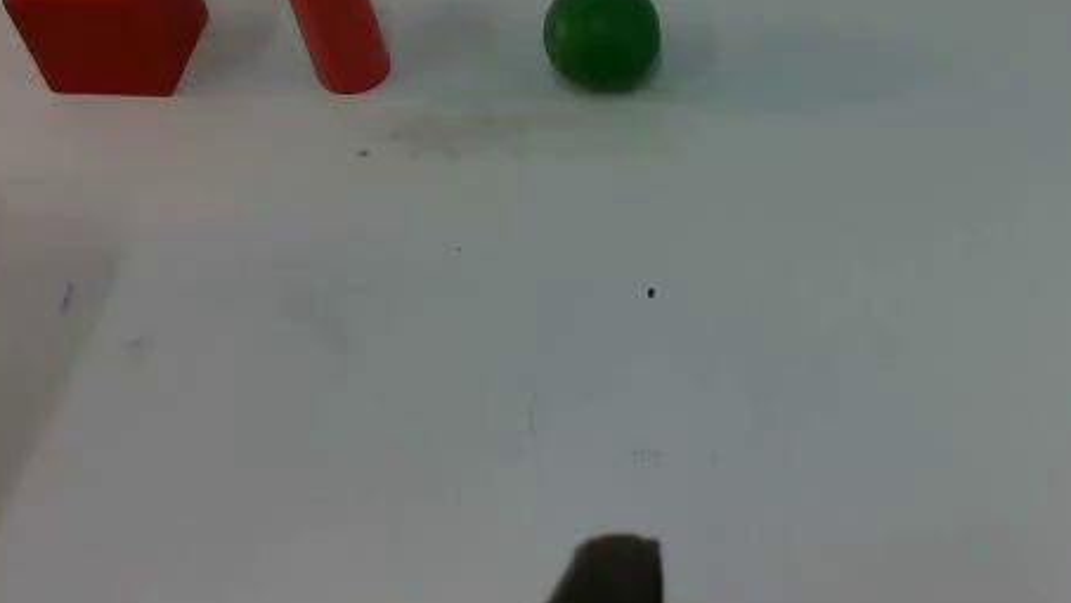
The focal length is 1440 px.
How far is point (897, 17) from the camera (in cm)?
57.9
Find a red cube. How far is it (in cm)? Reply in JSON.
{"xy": [107, 1], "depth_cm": 53.0}
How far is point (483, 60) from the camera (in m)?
0.574
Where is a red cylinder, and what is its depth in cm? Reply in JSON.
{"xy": [332, 13], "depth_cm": 53.3}
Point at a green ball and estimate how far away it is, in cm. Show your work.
Pixel: (601, 29)
Endpoints: (542, 35), (660, 35)
Apparent size = 660 - 542 = 118 px
True size ≈ 4.4 cm
Depth = focal length × true size / apparent size = 1440 × 4.4 / 118 = 53.7 cm
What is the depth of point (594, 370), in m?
0.475
